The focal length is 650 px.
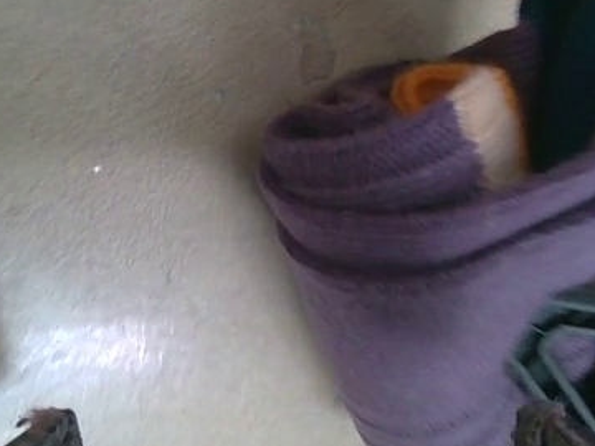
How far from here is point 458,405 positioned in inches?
5.08

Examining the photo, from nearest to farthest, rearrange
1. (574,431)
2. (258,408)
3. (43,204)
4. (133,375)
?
(574,431)
(43,204)
(133,375)
(258,408)

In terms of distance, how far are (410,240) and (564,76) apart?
39 millimetres

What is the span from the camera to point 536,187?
98 millimetres

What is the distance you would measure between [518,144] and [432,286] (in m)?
0.029

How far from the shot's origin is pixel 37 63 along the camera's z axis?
0.305 feet

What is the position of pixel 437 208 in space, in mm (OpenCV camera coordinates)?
(22, -2, 103)

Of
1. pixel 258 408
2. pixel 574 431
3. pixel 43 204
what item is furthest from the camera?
pixel 258 408

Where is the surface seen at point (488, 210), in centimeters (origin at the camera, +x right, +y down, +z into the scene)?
(2.9, -0.2, 9.9)

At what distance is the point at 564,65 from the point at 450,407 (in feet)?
0.223

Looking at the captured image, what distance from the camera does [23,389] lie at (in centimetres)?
10.8

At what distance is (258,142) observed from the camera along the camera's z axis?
0.124 metres

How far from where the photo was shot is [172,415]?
0.131 m

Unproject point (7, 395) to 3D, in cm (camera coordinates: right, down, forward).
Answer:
(-4.8, 2.9, 10.6)

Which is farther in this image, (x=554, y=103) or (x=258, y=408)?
(x=258, y=408)

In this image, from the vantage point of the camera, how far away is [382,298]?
0.356ft

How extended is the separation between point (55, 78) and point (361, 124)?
0.163ft

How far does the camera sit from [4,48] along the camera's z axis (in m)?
0.090

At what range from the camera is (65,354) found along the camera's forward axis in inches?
4.37

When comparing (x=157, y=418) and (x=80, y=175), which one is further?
(x=157, y=418)

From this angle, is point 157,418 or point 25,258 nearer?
point 25,258

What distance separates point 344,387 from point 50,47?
8.6 centimetres

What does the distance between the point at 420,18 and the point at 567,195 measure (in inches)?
2.38
